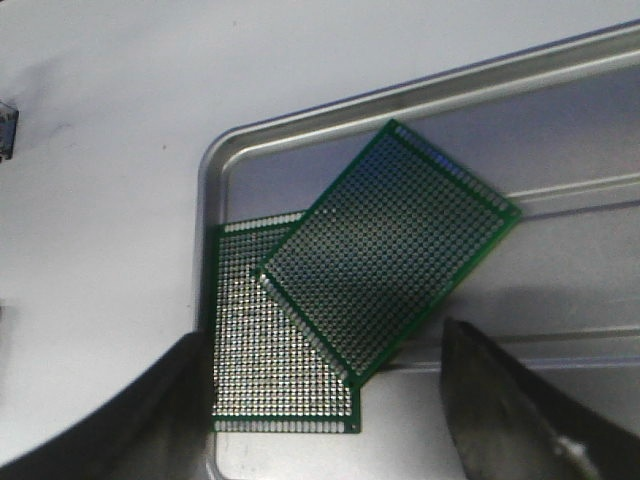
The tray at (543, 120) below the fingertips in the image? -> no
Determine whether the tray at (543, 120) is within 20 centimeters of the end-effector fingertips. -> yes
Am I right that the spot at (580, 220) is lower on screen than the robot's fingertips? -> no
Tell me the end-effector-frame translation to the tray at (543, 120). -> right: 7.2 centimeters, up: 4.6 centimeters, forward: 7.1 centimeters
